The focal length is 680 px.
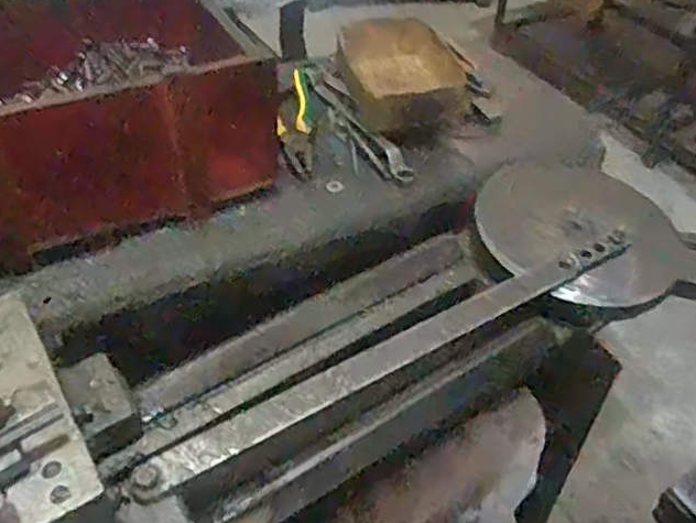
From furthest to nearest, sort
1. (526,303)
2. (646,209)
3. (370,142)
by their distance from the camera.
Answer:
(370,142), (646,209), (526,303)

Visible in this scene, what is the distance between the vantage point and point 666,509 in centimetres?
70.2

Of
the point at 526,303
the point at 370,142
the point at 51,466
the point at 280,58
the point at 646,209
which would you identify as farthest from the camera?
the point at 280,58

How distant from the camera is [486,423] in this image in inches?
26.34

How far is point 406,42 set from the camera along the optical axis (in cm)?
90.8

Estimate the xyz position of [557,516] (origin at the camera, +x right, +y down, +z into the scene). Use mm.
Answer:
(373, 449, 1276)

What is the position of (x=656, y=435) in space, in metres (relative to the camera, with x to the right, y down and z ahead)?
(0.660, 0.366, 1.518)

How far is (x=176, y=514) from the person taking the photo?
45.6cm

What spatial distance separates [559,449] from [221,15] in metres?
0.654

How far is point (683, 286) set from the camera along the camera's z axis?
619mm

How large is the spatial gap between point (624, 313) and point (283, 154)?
0.388m

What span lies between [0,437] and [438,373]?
31.1 cm

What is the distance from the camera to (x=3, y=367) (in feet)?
1.509

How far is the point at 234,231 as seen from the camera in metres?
0.697

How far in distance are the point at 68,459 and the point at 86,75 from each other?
473mm

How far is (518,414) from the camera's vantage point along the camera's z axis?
0.677 metres

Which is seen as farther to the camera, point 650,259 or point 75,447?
point 650,259

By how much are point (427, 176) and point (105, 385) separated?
1.357 ft

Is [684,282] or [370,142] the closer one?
[684,282]

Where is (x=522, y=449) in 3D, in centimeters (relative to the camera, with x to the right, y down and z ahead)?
(16.7, 17.8, 68.1)

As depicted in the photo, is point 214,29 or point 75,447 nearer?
point 75,447

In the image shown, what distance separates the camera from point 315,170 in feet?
2.503

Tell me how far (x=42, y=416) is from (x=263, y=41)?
0.599 meters
